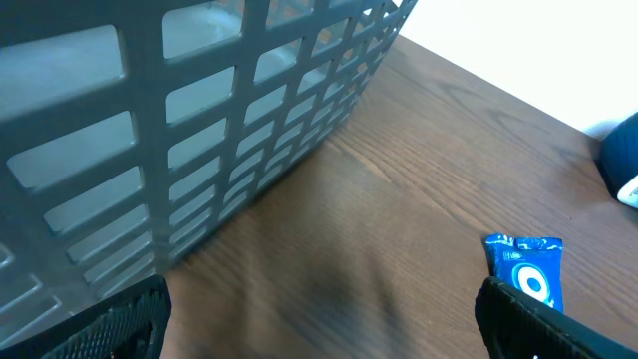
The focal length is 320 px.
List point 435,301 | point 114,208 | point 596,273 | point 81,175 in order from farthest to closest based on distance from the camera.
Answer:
point 596,273 → point 435,301 → point 114,208 → point 81,175

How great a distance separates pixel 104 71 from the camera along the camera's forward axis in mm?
280

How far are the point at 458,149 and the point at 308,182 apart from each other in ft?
0.693

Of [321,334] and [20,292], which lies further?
[321,334]

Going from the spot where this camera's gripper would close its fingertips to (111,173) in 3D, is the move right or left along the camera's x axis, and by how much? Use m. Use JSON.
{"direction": "left", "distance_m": 0.057}

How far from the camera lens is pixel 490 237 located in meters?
0.313

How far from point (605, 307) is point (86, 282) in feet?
1.372

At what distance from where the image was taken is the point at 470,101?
48.6 centimetres

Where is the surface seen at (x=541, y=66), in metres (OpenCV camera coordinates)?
(0.347, -0.179, 0.504)

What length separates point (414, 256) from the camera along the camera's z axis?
0.927 ft

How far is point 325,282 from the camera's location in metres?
0.245

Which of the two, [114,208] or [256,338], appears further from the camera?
[256,338]

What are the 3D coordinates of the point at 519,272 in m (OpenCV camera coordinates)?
(0.171, 0.080, 0.277)

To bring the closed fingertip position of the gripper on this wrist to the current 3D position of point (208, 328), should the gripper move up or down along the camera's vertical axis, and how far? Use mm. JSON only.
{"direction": "down", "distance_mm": 60}

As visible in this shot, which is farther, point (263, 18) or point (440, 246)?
point (440, 246)

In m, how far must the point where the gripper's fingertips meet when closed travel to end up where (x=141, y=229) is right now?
0.079

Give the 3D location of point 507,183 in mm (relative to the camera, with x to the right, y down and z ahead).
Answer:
(223, 5, 386)

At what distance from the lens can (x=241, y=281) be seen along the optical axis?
227mm

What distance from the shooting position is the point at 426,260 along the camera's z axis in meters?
0.283

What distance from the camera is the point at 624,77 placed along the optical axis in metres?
0.469

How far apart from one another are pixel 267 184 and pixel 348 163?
10.2cm

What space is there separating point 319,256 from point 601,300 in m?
0.288

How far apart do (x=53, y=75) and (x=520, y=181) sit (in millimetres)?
492

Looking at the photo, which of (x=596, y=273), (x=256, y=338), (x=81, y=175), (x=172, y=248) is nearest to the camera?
(x=81, y=175)

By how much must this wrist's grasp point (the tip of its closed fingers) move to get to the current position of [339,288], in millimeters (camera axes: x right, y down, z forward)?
(14, 48, 149)

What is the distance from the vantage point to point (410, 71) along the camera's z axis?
48.9 cm

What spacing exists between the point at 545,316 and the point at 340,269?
19.2 cm
